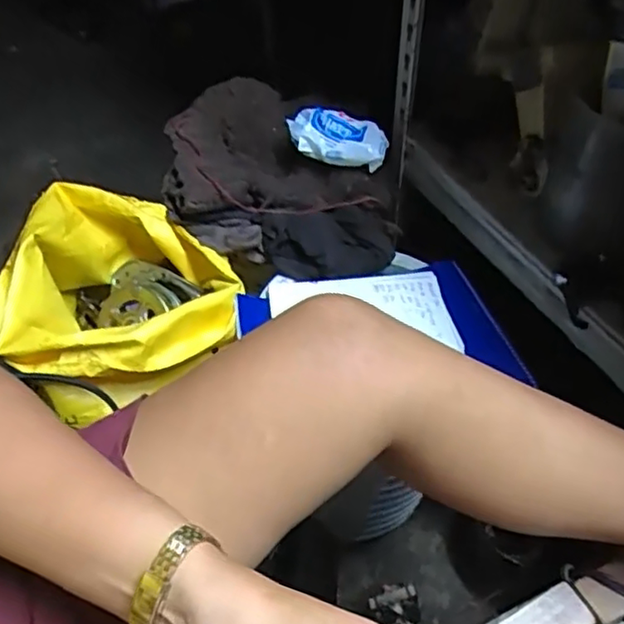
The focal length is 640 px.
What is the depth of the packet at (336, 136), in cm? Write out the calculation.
Edge pixels: (285, 120), (387, 150)
Real span ≈ 13.3 cm
Span in pixels = √((387 − 285)² + (150 − 120)²) = 106 px
Depth = focal length × real span / span in pixels = 640 × 13.3 / 106 = 80.3 cm
